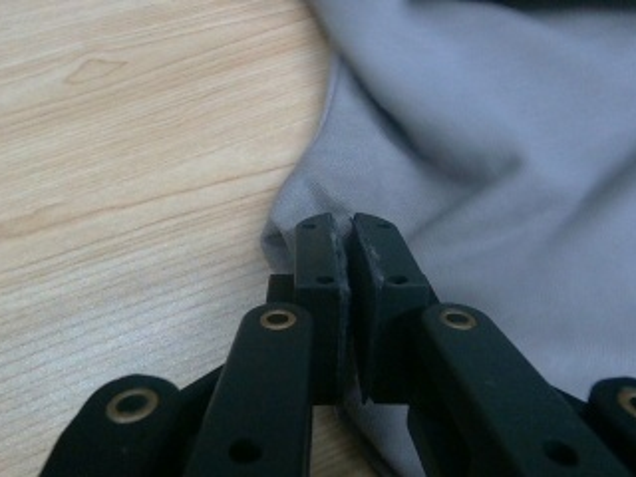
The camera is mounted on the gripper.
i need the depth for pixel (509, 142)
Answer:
approximately 12.6 centimetres
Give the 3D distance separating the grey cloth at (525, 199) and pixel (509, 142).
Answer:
approximately 2.2 centimetres
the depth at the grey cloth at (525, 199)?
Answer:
approximately 11.4 centimetres
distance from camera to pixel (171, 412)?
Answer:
approximately 5.7 centimetres
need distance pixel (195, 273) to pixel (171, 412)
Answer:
approximately 6.2 centimetres
